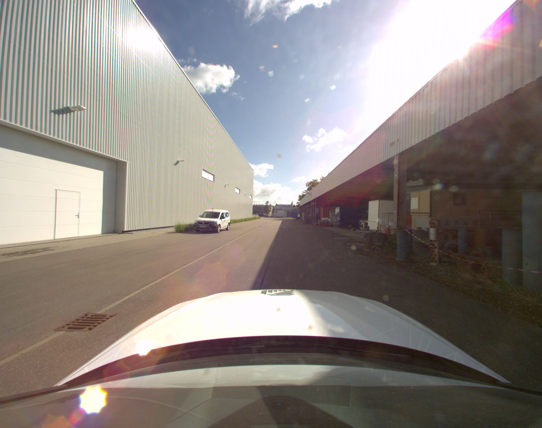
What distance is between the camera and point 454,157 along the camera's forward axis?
1234 centimetres

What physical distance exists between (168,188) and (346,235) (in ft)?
48.3

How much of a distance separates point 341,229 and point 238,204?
88.9ft

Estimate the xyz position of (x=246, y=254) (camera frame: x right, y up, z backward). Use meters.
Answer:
(-1.10, -1.57, -7.81)

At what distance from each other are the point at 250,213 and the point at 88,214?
47.2 m

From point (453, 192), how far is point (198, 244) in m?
12.0

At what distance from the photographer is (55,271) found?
16.6 feet

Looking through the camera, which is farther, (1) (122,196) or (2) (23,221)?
(1) (122,196)

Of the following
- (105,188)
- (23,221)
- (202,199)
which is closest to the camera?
(23,221)

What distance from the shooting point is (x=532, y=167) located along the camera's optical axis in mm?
12675

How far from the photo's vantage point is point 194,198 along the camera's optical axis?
2210 centimetres

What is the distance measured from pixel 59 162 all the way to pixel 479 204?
62.4 ft

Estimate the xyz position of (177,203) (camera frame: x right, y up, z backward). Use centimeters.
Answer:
(-893, 87, -1856)

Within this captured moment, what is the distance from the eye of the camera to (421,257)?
6.88 meters

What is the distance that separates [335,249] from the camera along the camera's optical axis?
8.70 meters

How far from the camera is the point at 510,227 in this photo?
4.47 meters

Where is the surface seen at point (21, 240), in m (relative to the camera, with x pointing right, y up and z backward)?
(-10.14, -1.10, -8.11)

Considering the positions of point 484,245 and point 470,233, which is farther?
point 470,233

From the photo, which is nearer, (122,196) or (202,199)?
(122,196)

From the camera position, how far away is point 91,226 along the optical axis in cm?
1102

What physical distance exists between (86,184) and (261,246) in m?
9.82

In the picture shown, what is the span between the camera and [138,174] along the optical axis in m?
13.6

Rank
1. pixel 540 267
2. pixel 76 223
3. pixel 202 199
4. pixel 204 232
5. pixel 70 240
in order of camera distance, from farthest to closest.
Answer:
1. pixel 202 199
2. pixel 204 232
3. pixel 76 223
4. pixel 70 240
5. pixel 540 267
